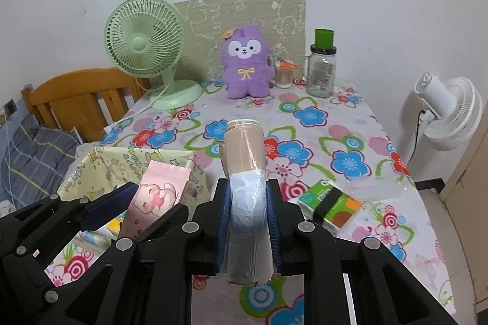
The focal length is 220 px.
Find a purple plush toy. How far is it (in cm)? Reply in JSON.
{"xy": [247, 63], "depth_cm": 56.5}
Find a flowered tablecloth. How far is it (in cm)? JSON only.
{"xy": [347, 136], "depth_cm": 43.3}
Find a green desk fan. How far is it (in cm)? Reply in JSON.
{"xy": [145, 47], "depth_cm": 44.0}
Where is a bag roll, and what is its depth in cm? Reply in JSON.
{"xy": [247, 189], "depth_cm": 11.3}
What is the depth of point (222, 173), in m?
0.378
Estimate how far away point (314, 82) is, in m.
0.555
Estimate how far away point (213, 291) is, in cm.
21.1
